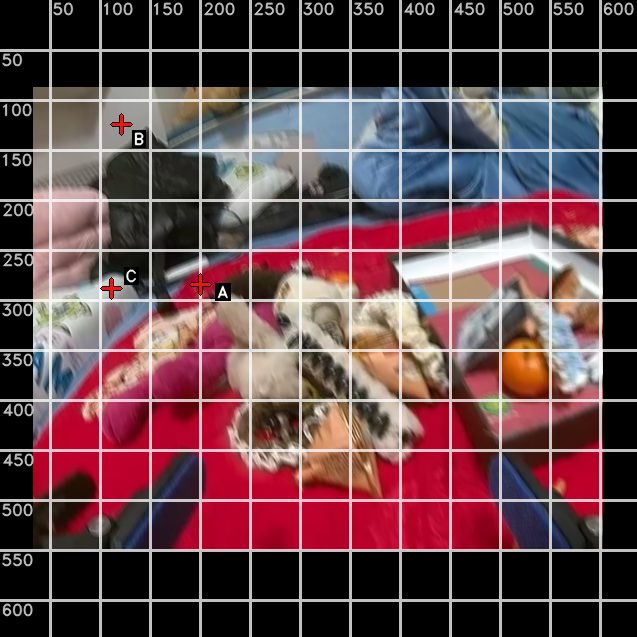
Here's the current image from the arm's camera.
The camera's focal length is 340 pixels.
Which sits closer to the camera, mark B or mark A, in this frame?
Mark A.

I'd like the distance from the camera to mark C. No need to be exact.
670 mm.

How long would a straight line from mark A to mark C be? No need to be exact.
227 mm.

